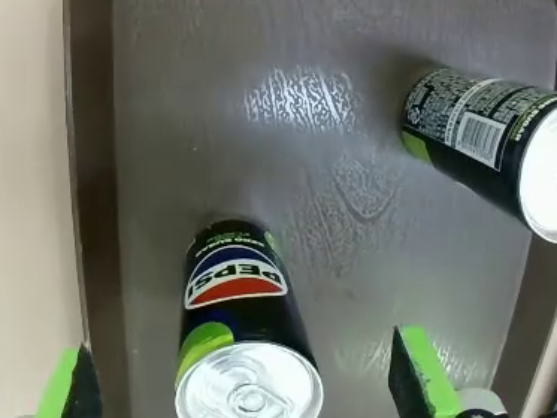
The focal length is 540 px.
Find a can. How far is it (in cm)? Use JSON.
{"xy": [248, 388], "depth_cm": 17.9}
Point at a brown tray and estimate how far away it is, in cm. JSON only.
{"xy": [239, 55], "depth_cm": 26.0}
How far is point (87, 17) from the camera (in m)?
0.235
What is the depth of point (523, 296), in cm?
31.1
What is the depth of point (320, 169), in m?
0.279
